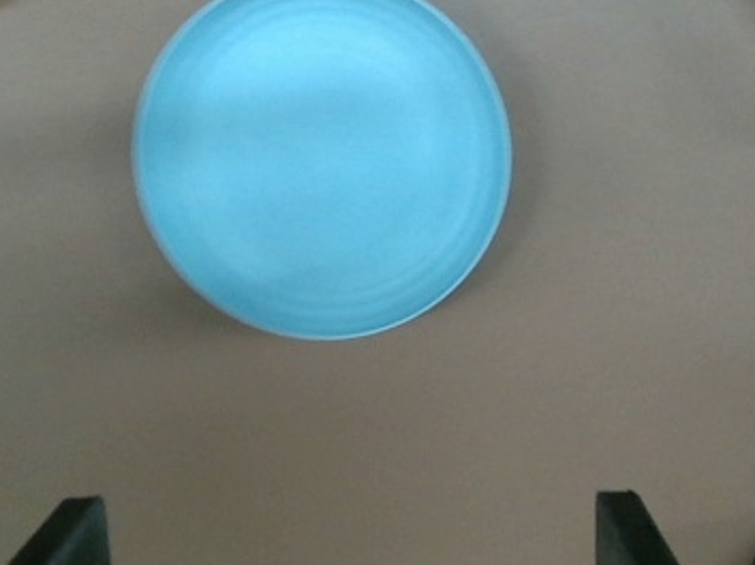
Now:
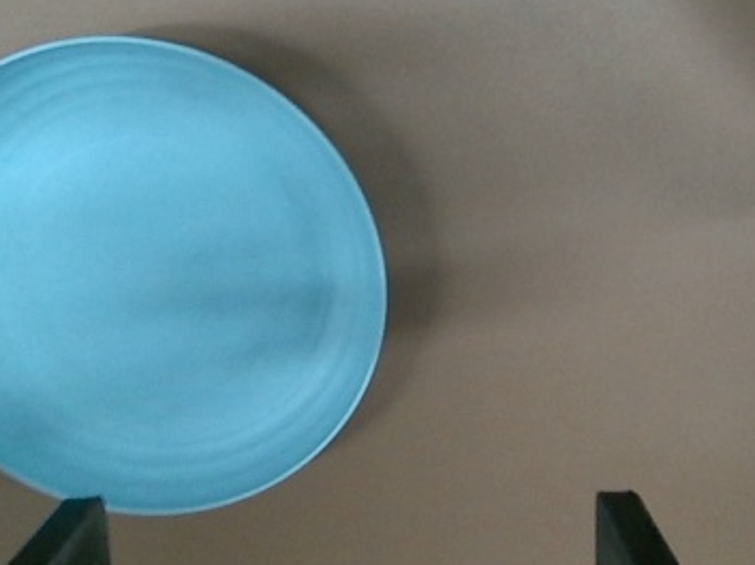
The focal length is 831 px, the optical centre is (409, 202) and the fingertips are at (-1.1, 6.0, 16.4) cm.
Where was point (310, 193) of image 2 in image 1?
[460, 103]
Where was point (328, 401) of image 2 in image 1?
[451, 262]
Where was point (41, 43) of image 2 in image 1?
out of view
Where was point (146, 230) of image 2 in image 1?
[333, 121]
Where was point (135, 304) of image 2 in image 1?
[317, 178]
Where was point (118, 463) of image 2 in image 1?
[286, 300]
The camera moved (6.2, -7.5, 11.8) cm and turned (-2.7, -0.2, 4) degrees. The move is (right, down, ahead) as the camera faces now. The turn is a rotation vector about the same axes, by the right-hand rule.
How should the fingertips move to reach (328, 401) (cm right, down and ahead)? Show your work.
Match in image 1: (451, 262)
Lens distortion: small
With the camera's turn undone = (451, 262) rotated by (2.7, 0.2, -4) degrees = (457, 220)
Parallax in y = 220 − 401 = -181 px
Pixels from centre = 220 − 202 = 18 px
Depth = (focal length × move down − pixels from centre × move ahead) / parallax = (831 × (-7.5) − 18 × 11.8) / (-181) = (-6232.5 − 212.4) / (-181) = -6444.9 / (-181) = 35.6 cm
Right of the camera = (x − centre x) × depth / focal length = (328 − 409) × 35.6 / 831 = -3.5 cm
Down from the camera = (y − centre y) × depth / focal length = (401 − 202) × 35.6 / 831 = 8.5 cm
From the fingertips = (right, down, depth) − fingertips = (-3.5, 8.5, 35.6) − (-1.1, 6.0, 16.4) = (-2.4, 2.5, 19.2) cm
Between the fingers? no
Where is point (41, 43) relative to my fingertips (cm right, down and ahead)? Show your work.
Match in image 1: out of view, so can't triangulate
Depth ≈ 32.1 cm
Right of the camera = (x − centre x) × depth / focal length = (41 − 409) × 32.1 / 831 = -14.2 cm
Down from the camera = (y − centre y) × depth / focal length = (43 − 202) × 32.1 / 831 = -6.1 cm
From the fingertips = (right, down, depth) − fingertips = (-14.2, -6.1, 32.1) − (-1.1, 6.0, 16.4) = (-13.1, -12.1, 15.7) cm
Between the fingers? no
